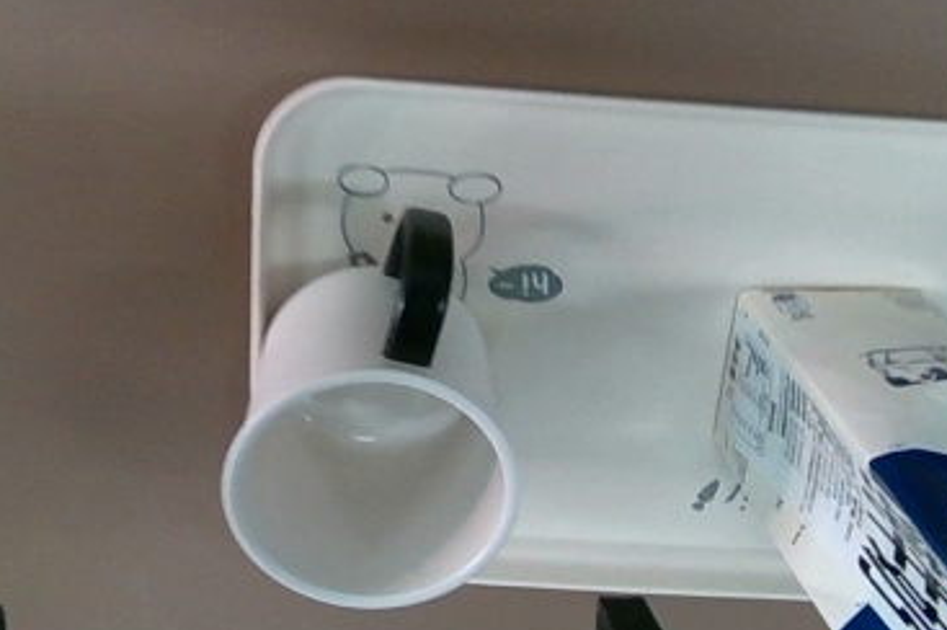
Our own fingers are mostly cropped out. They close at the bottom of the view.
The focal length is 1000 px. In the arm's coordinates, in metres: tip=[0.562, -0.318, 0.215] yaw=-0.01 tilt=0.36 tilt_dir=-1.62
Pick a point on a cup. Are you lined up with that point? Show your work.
Cup: at (367, 445)
Where the gripper would land: (349, 152)
Offset right in the picture: about 0.004 m
Offset up in the picture: about -0.125 m
Picture right, in the arm's axes = (cos(yaw), sin(yaw)) = (cos(-0.01), sin(-0.01)) = (1.000, -0.010)
Picture up, in the arm's axes = (-sin(yaw), cos(yaw)) = (0.010, 1.000)
Move = offset right * picture right + offset up * picture up = 0.004 * (1.000, -0.010) + (-0.125) * (0.010, 1.000) = (0.003, -0.125) m
Target = tip + move = (0.562, -0.318) + (0.003, -0.125) = (0.565, -0.443) m
Length of the move = sqrt(0.003^2 + (-0.125)^2) = 0.125 m
Lined up (within 0.02 m)? 0.125 >= 0.02, so no
